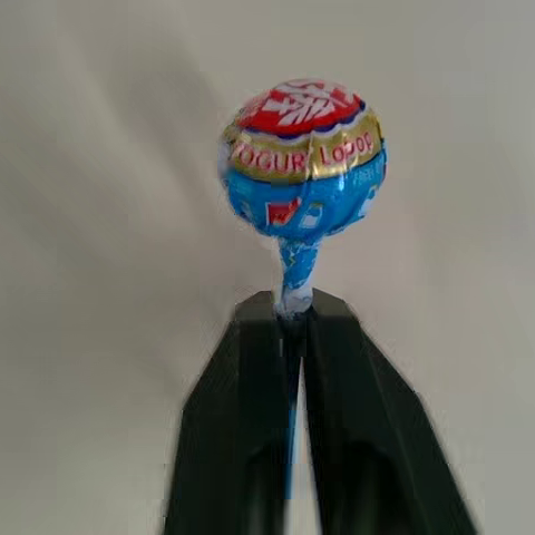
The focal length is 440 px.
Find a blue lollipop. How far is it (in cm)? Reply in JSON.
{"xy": [301, 153], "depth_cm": 7.2}
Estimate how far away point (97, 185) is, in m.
0.111
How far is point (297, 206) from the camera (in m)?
0.073
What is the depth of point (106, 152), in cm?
11.2
